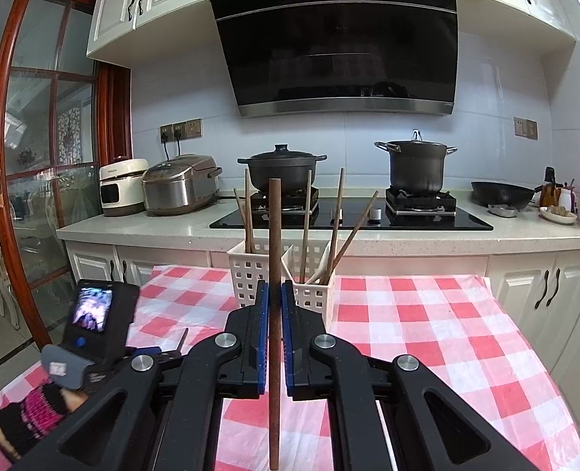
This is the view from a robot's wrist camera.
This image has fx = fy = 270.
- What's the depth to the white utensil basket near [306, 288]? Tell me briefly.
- About 35.7 cm from the camera.
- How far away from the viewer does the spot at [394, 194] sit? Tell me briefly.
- Around 78.3 cm.
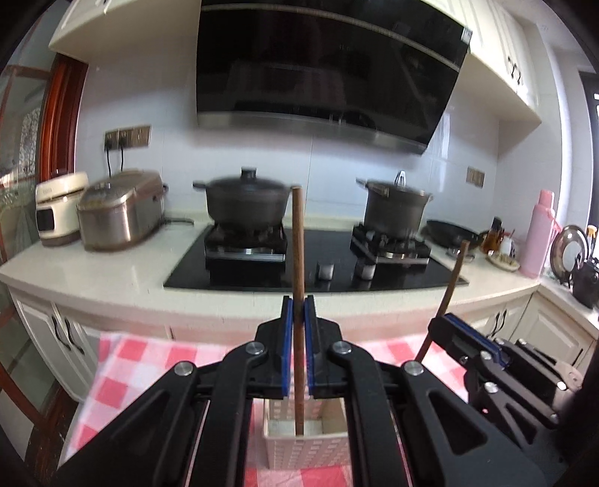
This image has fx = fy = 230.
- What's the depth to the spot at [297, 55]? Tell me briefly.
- About 53.0 cm from the camera.
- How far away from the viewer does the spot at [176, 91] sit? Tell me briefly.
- Around 68.2 cm.
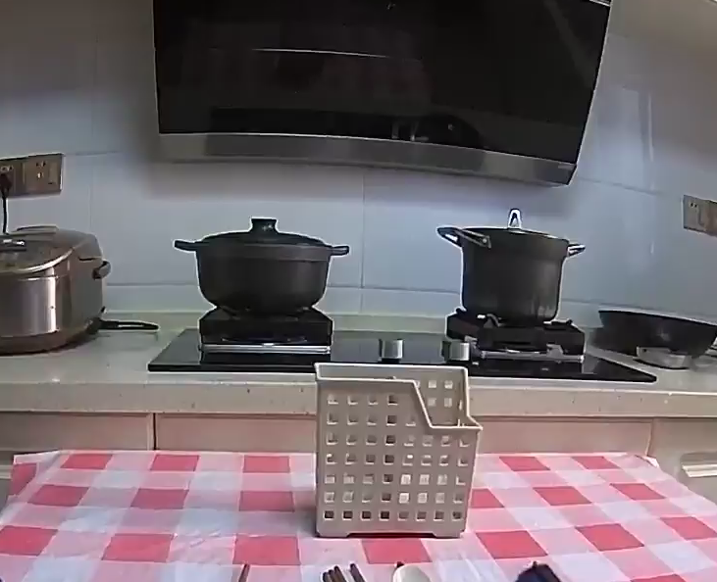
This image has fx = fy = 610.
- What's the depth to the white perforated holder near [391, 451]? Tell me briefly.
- About 51.5 cm from the camera.
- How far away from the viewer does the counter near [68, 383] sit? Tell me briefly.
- Around 69.9 cm.
